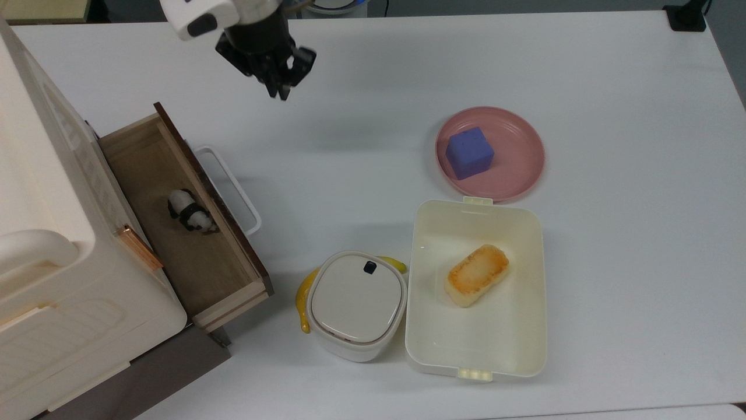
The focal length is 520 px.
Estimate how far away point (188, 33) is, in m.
0.54
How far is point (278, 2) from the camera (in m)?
0.56
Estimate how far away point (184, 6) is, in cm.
53.2
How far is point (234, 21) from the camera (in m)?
0.55
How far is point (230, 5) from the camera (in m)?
0.53
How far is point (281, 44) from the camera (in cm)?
61.4
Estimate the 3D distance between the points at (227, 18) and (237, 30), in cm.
3.2
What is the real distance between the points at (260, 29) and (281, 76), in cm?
11.1
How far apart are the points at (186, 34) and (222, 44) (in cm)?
12.4
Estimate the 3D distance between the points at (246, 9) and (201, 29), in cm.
5.3
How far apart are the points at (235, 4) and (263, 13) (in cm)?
3.3
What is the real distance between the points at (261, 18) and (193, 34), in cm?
7.3
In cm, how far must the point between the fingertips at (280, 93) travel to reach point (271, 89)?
2.1
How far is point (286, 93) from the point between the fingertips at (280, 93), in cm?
2.4
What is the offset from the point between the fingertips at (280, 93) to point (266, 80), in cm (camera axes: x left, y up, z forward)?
1.2, 1.0, -3.5
